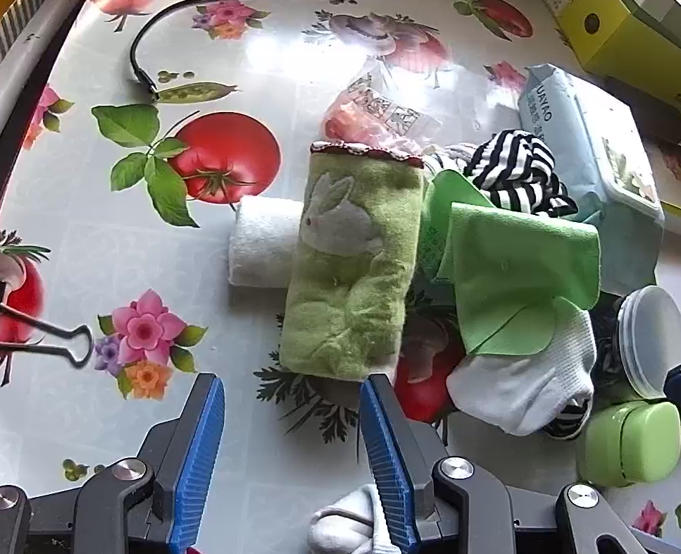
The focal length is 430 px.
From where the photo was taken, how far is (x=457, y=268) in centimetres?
22.0

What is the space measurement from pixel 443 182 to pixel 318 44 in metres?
0.17

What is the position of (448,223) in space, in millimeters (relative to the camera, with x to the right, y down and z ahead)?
(57, -28, 222)

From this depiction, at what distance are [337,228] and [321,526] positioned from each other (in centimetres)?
13.6

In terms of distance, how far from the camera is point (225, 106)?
262 mm

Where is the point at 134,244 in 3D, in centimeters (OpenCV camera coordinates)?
(-11.4, -1.8, 22.2)

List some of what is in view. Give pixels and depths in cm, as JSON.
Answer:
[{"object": "green rabbit towel", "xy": [351, 262], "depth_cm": 19.8}]

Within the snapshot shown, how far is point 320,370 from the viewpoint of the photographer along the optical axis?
197 mm

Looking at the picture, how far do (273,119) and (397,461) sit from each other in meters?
0.24

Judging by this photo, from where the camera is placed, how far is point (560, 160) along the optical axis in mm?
266

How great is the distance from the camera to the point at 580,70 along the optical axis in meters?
0.39

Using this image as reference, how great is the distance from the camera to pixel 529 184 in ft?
0.72

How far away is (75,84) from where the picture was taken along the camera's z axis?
23.3 centimetres

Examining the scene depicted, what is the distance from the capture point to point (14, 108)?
24.9cm

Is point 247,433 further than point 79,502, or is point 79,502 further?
point 247,433

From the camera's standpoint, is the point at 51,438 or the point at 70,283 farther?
the point at 70,283

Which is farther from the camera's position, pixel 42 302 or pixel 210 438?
pixel 42 302
